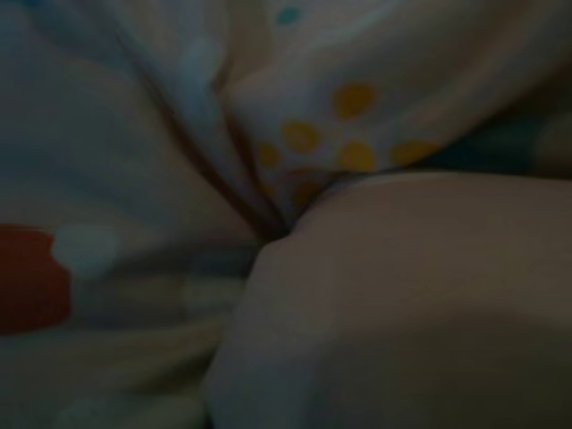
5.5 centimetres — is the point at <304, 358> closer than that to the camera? No
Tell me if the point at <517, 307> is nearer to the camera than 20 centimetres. Yes
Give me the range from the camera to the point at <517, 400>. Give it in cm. 6.6 centimetres
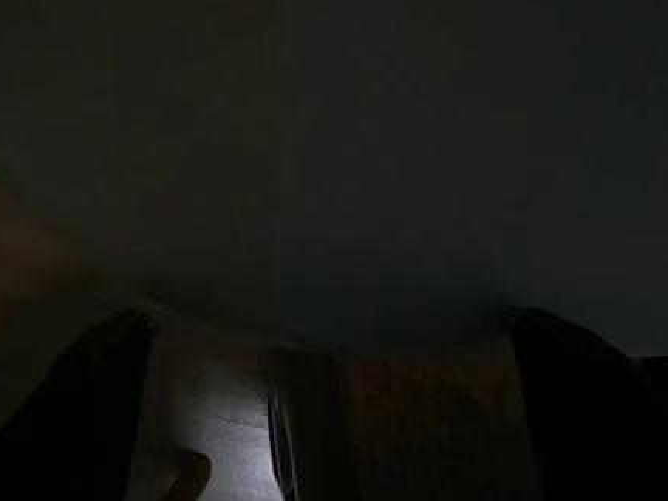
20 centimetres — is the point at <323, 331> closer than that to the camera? Yes
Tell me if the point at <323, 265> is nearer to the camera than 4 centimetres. No
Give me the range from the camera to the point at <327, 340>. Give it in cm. 9.9 centimetres
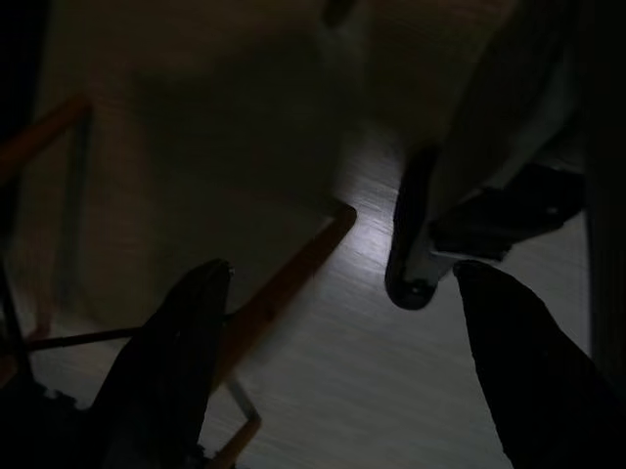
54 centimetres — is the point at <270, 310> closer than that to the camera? Yes
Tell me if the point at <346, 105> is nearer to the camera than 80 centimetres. Yes
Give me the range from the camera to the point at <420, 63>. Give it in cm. 44.4 centimetres
